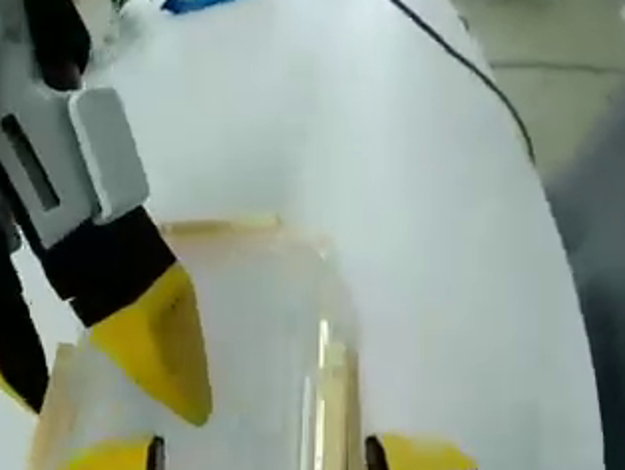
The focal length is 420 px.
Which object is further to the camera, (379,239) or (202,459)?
(379,239)

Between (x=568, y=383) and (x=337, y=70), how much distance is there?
0.33 metres

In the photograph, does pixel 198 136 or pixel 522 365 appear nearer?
pixel 522 365

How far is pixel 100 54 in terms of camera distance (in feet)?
1.76

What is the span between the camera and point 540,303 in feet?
0.68

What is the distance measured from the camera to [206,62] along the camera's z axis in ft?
1.49

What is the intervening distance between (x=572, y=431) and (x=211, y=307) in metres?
0.21

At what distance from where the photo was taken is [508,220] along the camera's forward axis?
9.70 inches

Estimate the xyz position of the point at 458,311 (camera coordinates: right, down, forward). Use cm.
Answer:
(7.9, 4.0, 21.4)

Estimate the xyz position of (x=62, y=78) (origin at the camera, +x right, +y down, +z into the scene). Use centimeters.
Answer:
(-5.9, -3.8, 8.4)

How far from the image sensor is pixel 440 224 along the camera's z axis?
0.25 m

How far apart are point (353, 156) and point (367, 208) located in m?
0.05

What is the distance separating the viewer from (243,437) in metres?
0.19

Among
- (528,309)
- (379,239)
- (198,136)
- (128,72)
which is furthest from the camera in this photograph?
(128,72)

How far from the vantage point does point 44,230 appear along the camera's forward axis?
87mm

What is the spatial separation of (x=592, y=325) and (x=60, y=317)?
1.160 feet

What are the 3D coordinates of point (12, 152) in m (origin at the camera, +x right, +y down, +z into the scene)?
(-0.070, -0.020, 0.079)

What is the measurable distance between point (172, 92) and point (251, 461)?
1.240ft

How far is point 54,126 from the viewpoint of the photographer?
0.08 meters

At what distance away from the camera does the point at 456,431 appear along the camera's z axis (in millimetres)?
175

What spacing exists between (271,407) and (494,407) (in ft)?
0.36

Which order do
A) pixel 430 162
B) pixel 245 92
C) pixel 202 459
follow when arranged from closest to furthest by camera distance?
pixel 202 459 → pixel 430 162 → pixel 245 92

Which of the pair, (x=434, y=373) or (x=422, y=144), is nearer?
(x=434, y=373)
